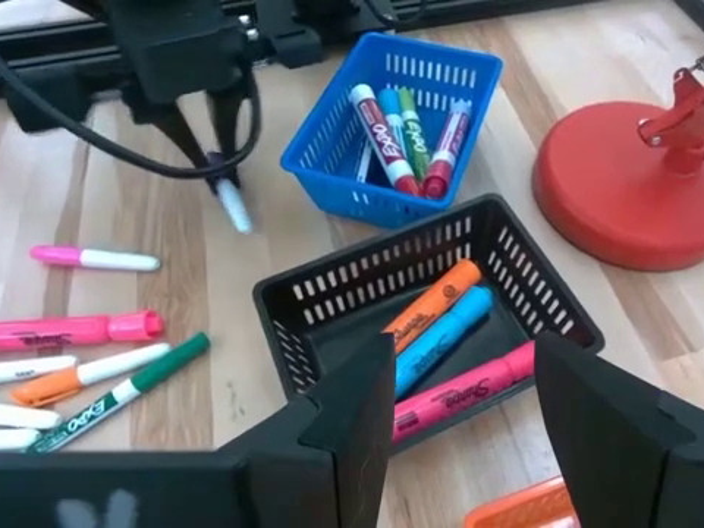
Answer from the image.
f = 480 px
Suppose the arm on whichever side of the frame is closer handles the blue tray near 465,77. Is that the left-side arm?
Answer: no
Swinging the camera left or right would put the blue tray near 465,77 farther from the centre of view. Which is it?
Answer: left
